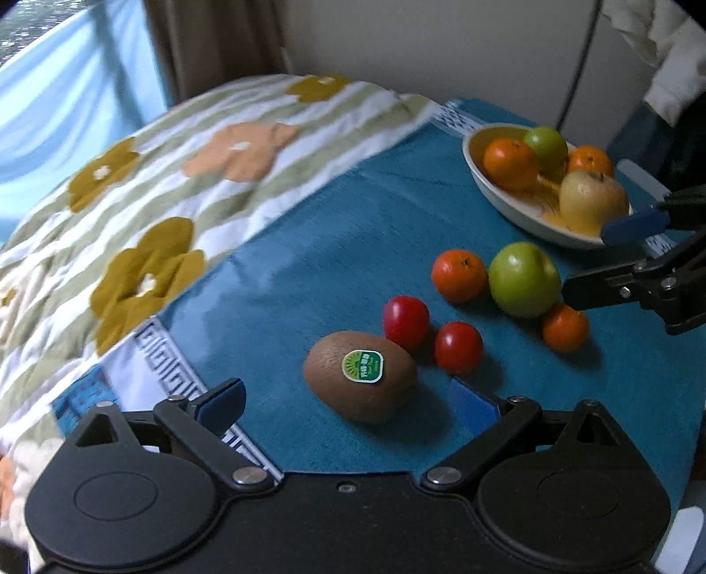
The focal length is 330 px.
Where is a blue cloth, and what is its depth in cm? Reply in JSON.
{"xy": [364, 242], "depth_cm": 26.3}
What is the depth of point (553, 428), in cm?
8.2
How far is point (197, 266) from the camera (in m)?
0.499
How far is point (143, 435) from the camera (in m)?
0.083
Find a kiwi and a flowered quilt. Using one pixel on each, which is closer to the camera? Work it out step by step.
Kiwi: at (366, 401), depth ≈ 16.3 cm
Flowered quilt: at (126, 234), depth ≈ 55.6 cm
Comparison: 16.3 < 55.6
Closer: kiwi
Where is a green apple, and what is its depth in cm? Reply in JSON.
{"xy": [525, 281], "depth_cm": 18.5}
